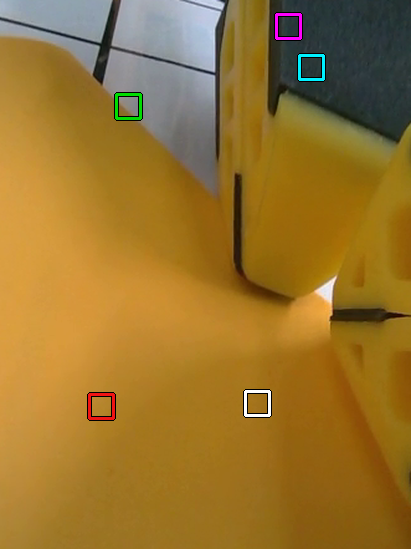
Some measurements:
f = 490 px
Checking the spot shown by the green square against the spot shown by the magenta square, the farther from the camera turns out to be the spot shown by the green square.
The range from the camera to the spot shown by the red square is 8 centimeters.
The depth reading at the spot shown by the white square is 9 centimeters.
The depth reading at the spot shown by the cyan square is 8 centimeters.
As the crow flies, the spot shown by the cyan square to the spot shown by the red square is 6 centimeters.
